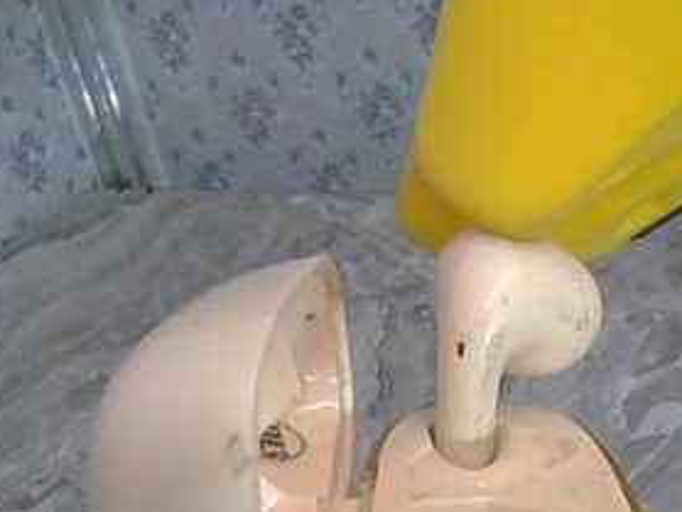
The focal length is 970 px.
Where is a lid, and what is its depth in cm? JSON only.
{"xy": [219, 451], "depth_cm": 6.9}
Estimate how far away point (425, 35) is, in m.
0.714
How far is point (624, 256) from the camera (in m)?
0.585
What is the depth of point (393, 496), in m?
0.078
